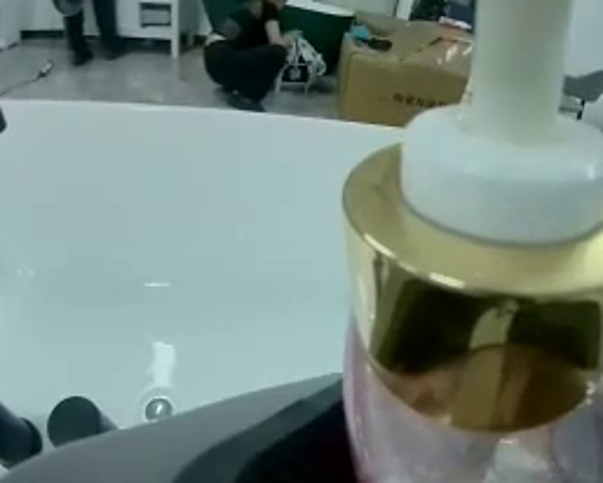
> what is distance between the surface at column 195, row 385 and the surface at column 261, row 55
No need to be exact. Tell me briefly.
Around 6 ft.
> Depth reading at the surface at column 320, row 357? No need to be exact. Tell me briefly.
3 ft or so.
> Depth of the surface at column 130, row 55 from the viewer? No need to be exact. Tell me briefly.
Its depth is about 9 ft.
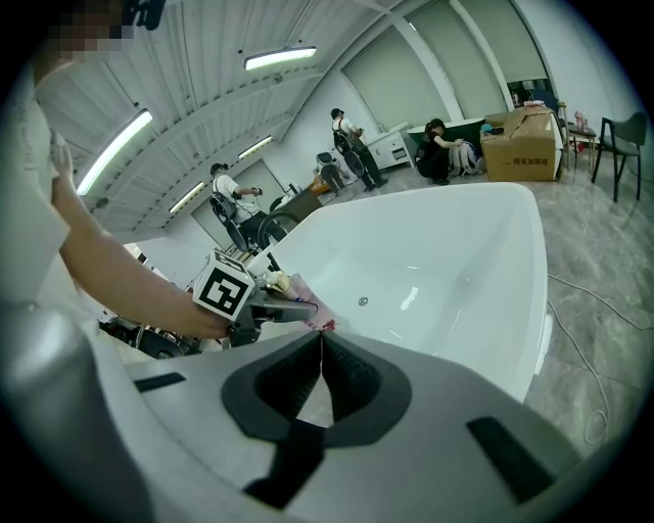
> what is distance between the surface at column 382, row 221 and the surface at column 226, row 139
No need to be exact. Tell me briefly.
Around 15 ft.
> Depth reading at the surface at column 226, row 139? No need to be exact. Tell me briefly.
10 ft or so.
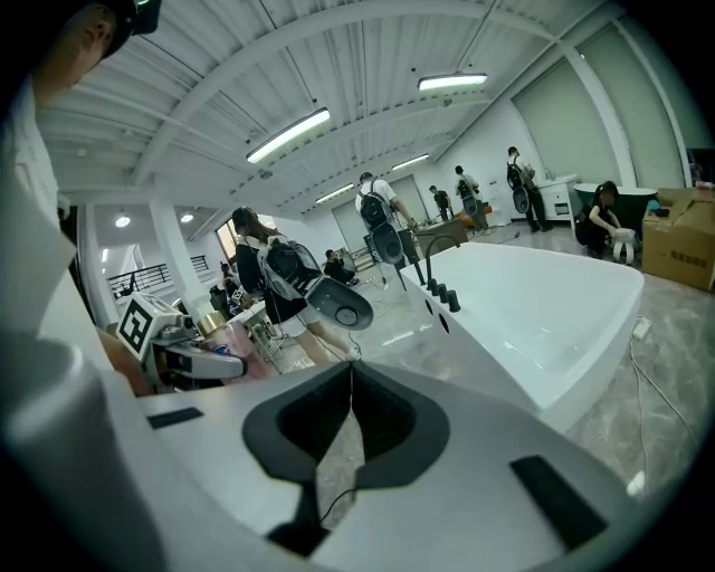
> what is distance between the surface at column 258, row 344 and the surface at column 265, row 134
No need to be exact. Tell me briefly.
Around 9 ft.
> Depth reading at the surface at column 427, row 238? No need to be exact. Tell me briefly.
8 ft or so.
